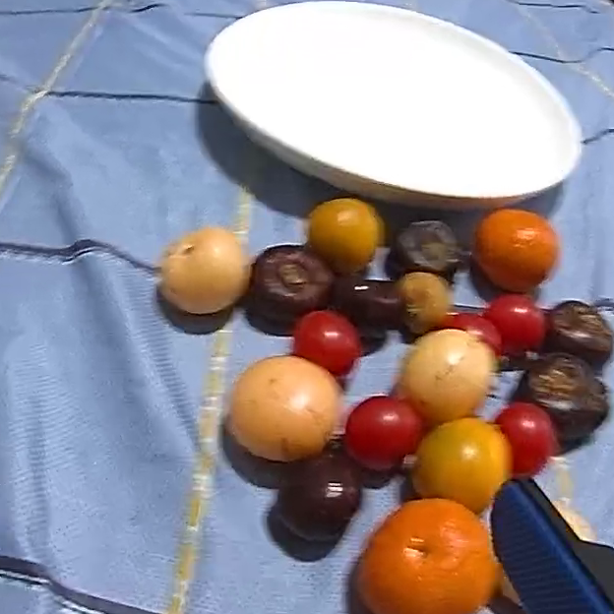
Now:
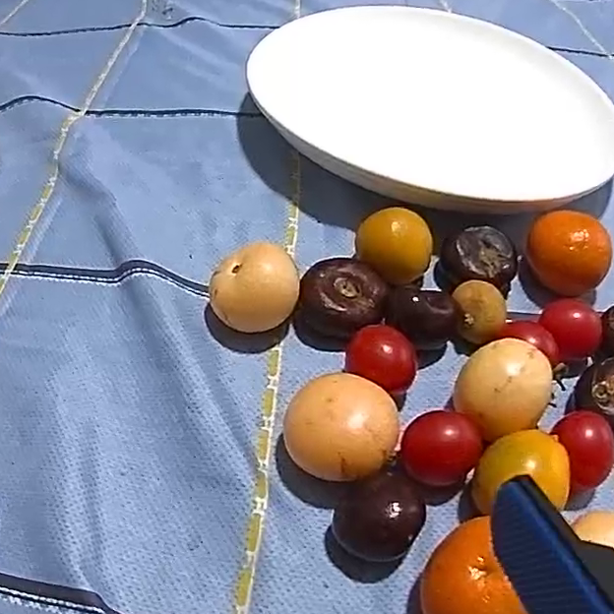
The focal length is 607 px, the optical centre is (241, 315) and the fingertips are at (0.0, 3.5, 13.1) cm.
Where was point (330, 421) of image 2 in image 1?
[274, 402]
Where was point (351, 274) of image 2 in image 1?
[299, 261]
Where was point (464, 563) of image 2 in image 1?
[402, 544]
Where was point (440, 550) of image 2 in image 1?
[379, 531]
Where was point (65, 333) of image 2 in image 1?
[17, 309]
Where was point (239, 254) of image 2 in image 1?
[191, 237]
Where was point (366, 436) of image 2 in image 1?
[308, 418]
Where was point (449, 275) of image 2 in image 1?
[396, 266]
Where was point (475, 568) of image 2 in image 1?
[412, 549]
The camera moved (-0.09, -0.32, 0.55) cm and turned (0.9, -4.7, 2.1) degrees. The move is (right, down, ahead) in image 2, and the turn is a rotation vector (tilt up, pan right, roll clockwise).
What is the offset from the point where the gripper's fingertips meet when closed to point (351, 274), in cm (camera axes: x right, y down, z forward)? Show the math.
In image 1: (299, 261)
Lens distortion: small
Without the rotation = (299, 261) rotated by (-0.9, 4.7, -2.1) degrees = (348, 267)
Parallax in y = 267 - 274 = -7 px, too small to triangulate
Depth ≈ 27.4 cm
Right of the camera = (x - centre x) * depth / focal length = (351 - 241) * 27.4 / 607 = 5.0 cm
Down from the camera = (y - centre y) * depth / focal length = (274 - 315) * 27.4 / 607 = -1.9 cm
Offset = (right, down, depth) - fingertips = (5.0, -1.9, 27.4) - (0.0, 3.5, 13.1) = (5.0, -5.4, 14.3) cm
Between the fingers? no
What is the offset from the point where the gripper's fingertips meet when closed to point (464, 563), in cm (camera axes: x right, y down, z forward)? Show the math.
In image 1: (402, 544)
Lens distortion: too large to triangulate
Depth ≈ 16.8 cm
Right of the camera ≈ 6.9 cm
Down from the camera ≈ 7.7 cm
Offset = (right, down, depth) - fingertips = (6.9, 7.7, 16.8) - (0.0, 3.5, 13.1) = (6.9, 4.2, 3.7) cm
Between the fingers? no
